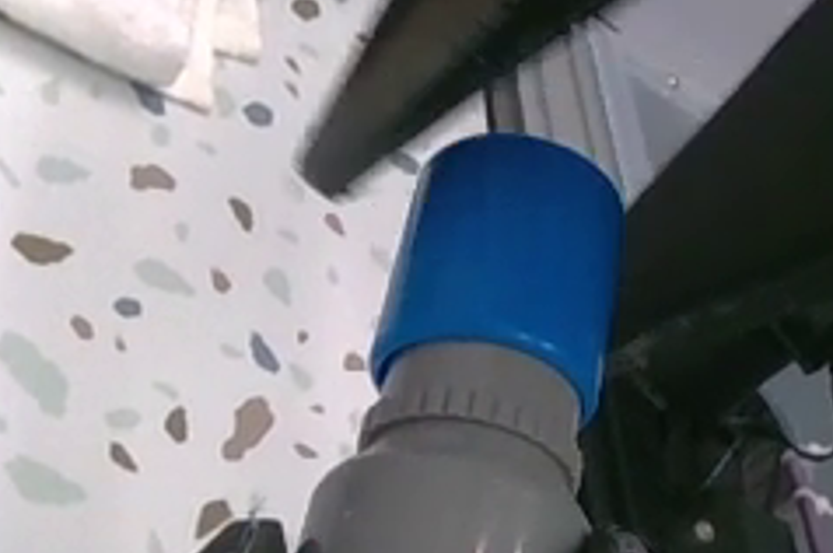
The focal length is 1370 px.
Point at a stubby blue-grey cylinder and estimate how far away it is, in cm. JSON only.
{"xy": [505, 260], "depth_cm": 15.8}
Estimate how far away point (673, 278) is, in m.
0.174
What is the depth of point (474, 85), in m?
0.158
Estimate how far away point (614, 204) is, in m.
0.174
